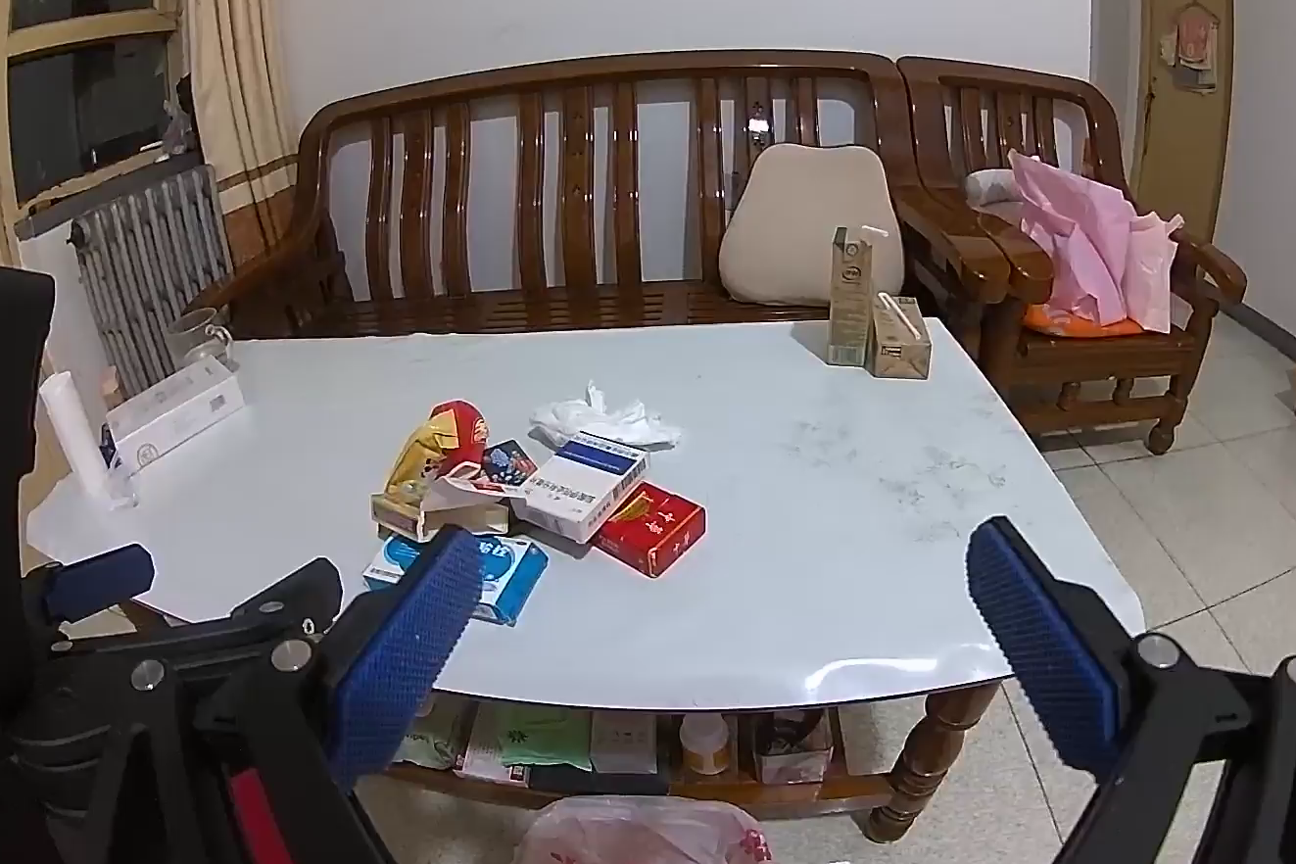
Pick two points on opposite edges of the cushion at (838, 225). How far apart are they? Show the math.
True size ≈ 38.3 cm
Edge pixels: (730, 222), (898, 227)
Size in the image = √((898 - 730)² + (227 - 222)²) = 168 px
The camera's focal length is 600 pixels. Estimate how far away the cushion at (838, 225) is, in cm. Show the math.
Distance = focal length × true size / size in the image = 600 × 38.3 / 168 = 136.8 cm
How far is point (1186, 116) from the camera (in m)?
2.272
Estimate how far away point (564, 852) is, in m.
0.435
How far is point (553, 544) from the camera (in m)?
0.393
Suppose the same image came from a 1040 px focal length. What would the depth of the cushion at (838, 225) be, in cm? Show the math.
Distance = focal length × true size / size in the image = 1040 × 38.3 / 168 = 237.1 cm
